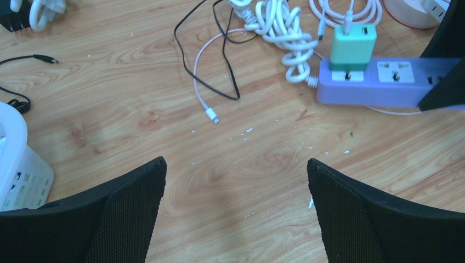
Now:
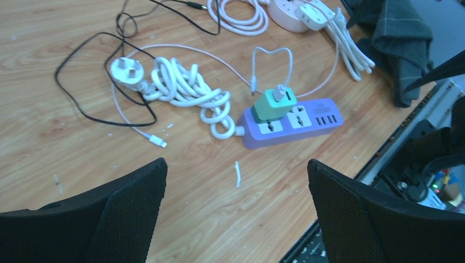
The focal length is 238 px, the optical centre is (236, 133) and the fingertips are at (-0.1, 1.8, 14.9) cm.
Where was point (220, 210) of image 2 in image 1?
[286, 228]
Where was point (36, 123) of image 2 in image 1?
[138, 113]
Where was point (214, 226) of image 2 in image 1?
[276, 244]
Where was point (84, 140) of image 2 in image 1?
[171, 134]
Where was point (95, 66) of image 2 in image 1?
[189, 62]
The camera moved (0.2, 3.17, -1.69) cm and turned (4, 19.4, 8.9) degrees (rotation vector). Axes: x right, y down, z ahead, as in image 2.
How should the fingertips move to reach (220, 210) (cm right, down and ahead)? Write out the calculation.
Match in image 1: (286, 228)
Lens distortion: small
With the camera's turn undone = (286, 228) rotated by (-4, -19.4, -8.9) degrees = (221, 243)
Parallax in y = 243 - 210 = 33 px
Pixels from centre = 243 - 133 = 110 px
Depth = (focal length * move down - pixels from centre * move ahead) / parallax = (238 * 3.17 - 110 * (-1.69)) / 33 = (754.46 - (-185.9)) / 33 = 940.36 / 33 = 28.5 cm
Right of the camera = (x - centre x) * depth / focal length = (220 - 236) * 28.5 / 238 = -1.9 cm
Down from the camera = (y - centre y) * depth / focal length = (210 - 133) * 28.5 / 238 = 9.2 cm
From the fingertips = (right, down, depth) - fingertips = (-1.9, 9.2, 28.5) - (-0.1, 1.8, 14.9) = (-1.8, 7.4, 13.6) cm
Is that point where the fingertips would close? no
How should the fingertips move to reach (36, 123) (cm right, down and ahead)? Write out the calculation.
Match in image 1: (138, 113)
Lens distortion: small
With the camera's turn undone = (138, 113) rotated by (-4, -19.4, -8.9) degrees = (23, 153)
Parallax in y = 153 - 123 = 30 px
Pixels from centre = 153 - 133 = 20 px
Depth = (focal length * move down - pixels from centre * move ahead) / parallax = (238 * 3.17 - 20 * (-1.69)) / 30 = (754.46 - (-33.8)) / 30 = 788.26 / 30 = 26.3 cm
Right of the camera ~ -22.5 cm
Down from the camera ~ -1.2 cm
From the fingertips = (right, down, depth) - fingertips = (-22.5, -1.2, 26.3) - (-0.1, 1.8, 14.9) = (-22.4, -3.0, 11.4) cm
Is that point where the fingertips would close? no
